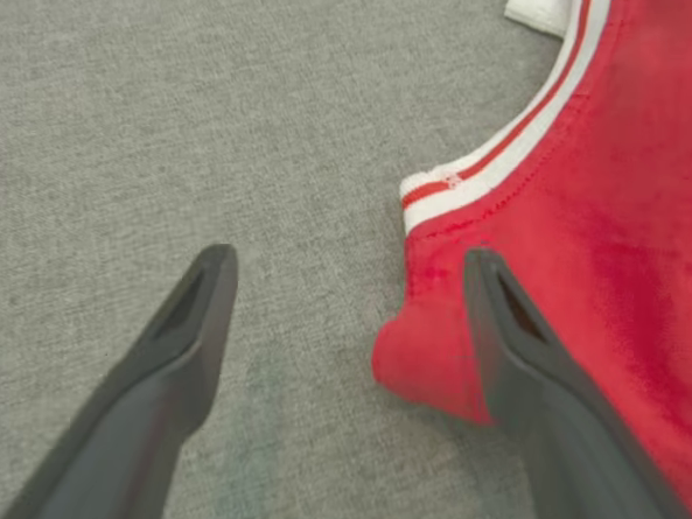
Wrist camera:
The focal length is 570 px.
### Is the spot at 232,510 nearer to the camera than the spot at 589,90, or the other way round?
Going with the spot at 232,510.

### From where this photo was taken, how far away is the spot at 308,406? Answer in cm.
The depth is 13.4 centimeters.

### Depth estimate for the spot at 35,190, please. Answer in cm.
Estimated at 15.8 centimeters.

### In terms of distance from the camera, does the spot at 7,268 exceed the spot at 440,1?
no

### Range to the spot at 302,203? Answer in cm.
It's about 15.9 centimeters away.

